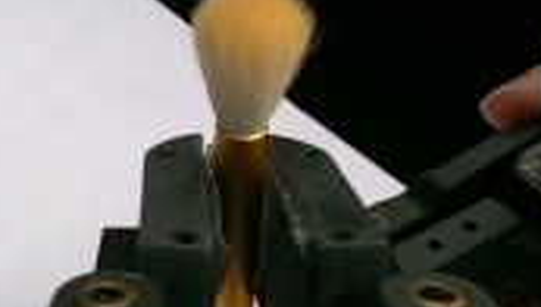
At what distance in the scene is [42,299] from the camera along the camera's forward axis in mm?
278

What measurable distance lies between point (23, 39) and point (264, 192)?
0.356 meters

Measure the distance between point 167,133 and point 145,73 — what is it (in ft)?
0.198

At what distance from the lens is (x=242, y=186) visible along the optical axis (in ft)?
0.340

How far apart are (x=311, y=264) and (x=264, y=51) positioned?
0.030 m

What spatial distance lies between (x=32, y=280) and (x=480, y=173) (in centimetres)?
19.7

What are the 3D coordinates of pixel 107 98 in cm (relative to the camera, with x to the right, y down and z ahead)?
(-10.1, -3.4, 41.1)

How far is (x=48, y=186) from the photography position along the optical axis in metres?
0.330

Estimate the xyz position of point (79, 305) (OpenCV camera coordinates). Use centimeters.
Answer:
(-2.0, 1.6, 6.8)

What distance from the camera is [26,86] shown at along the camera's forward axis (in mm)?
381

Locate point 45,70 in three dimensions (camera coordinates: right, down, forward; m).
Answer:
(-0.137, -0.050, 0.402)

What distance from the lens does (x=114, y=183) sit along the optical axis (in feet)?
1.167

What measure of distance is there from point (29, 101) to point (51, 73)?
0.120 feet

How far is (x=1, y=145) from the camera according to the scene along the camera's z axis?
0.335m

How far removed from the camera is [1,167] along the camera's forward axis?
1.061 feet

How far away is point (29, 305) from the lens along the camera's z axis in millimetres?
272

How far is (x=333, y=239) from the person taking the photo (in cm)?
8.1

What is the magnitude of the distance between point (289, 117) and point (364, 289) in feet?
1.397
